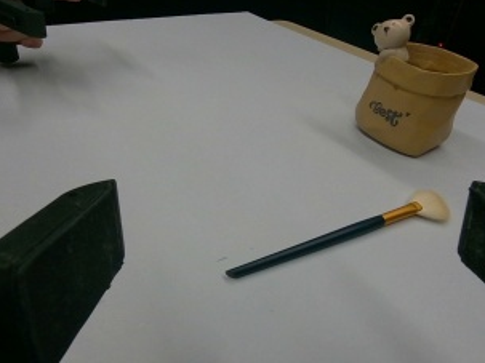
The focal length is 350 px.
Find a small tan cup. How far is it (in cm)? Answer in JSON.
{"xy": [415, 93], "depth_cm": 27.2}
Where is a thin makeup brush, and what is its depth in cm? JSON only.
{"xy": [426, 205], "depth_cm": 24.2}
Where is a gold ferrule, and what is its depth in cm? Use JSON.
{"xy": [405, 211], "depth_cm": 23.2}
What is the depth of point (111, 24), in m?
0.569
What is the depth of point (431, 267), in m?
0.205
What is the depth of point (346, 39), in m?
1.726
